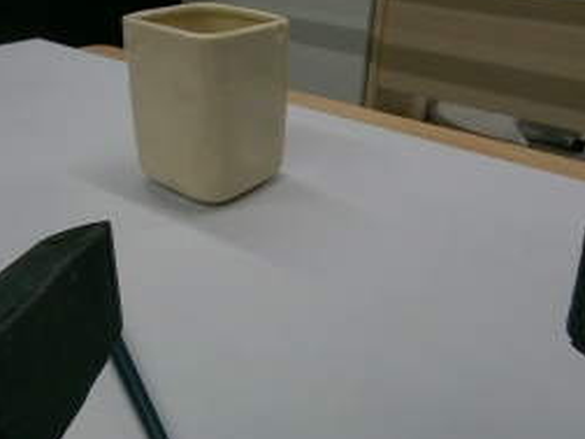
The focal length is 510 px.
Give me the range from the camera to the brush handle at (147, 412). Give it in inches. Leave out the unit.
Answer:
7.3
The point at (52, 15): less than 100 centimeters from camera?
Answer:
Nope.
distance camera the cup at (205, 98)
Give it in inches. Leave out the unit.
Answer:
10.9
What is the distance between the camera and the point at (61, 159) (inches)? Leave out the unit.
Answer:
14.6
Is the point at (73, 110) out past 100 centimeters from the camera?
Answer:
Nope.
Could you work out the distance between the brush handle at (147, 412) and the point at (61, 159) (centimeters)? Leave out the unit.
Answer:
24.8
